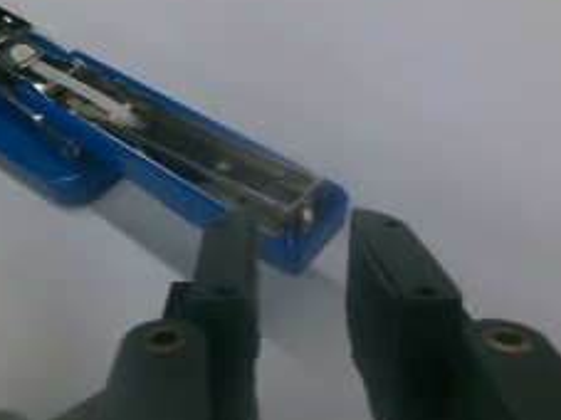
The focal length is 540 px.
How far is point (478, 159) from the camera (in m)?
0.19
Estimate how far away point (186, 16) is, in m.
0.26
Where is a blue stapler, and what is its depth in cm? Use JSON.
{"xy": [70, 127], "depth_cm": 17.0}
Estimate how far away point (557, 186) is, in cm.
17.9
